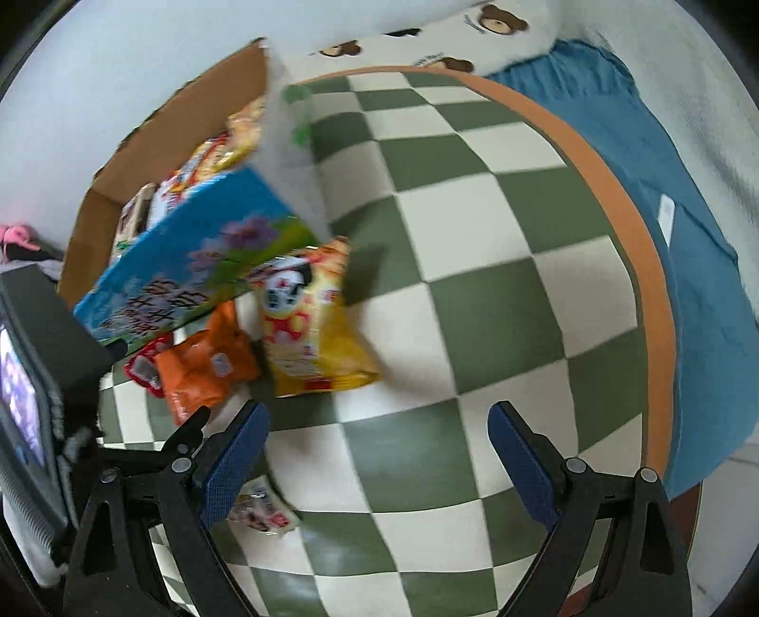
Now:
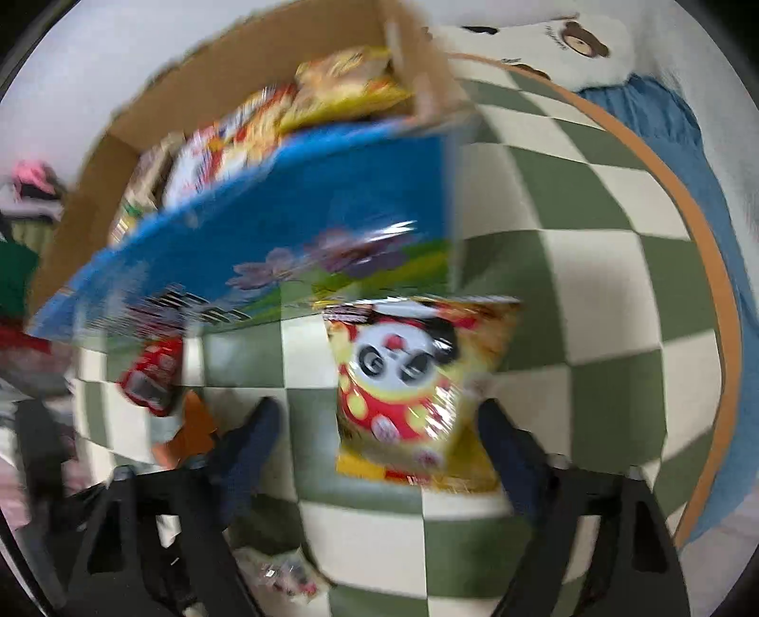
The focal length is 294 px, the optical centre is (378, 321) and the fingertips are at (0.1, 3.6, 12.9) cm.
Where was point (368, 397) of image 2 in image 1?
[272, 320]
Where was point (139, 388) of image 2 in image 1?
[140, 368]
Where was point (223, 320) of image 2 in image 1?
[193, 302]
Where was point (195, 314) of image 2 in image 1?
[174, 299]
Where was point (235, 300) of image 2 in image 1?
[195, 281]
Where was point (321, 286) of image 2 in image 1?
[245, 262]
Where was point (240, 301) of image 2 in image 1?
[199, 282]
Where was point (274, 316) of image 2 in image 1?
[225, 293]
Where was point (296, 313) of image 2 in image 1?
[239, 288]
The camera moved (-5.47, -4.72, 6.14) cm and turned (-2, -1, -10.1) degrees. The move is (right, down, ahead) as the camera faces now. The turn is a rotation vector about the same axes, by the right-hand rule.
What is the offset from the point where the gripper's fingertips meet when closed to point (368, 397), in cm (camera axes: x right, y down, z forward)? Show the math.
Same point in image 1: (272, 320)
Lens distortion: small
With the camera's turn undone = (272, 320) rotated by (2, 1, 10.1) degrees = (280, 292)
Disparity in y = 292 - 397 = -105 px
Pixels from centre = 292 - 321 = -29 px
Depth = (focal length * move down - pixels from centre * move ahead) / disparity = (294 * (-4.72) - (-29) * 6.14) / (-105) = (-1387.68 - (-178.06)) / (-105) = -1209.62 / (-105) = 11.5 cm
Right of the camera = (x - centre x) * depth / focal length = (368 - 378) * 11.5 / 294 = -0.4 cm
Down from the camera = (y - centre y) * depth / focal length = (397 - 321) * 11.5 / 294 = 3.0 cm
Offset = (right, down, depth) - fingertips = (-0.4, 3.0, 11.5) - (0.1, 3.6, 12.9) = (-0.5, -0.6, -1.4) cm
Would the fingertips close on that exact spot? yes
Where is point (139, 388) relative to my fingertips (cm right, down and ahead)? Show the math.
Same point in image 1: (140, 368)
Lens distortion: too large to triangulate
Depth by eye ~ 15.6 cm
Right of the camera ~ -17.4 cm
Down from the camera ~ 4.8 cm
Offset = (right, down, depth) - fingertips = (-17.4, 4.8, 15.6) - (0.1, 3.6, 12.9) = (-17.5, 1.2, 2.7) cm
Would the fingertips close on that exact spot? no
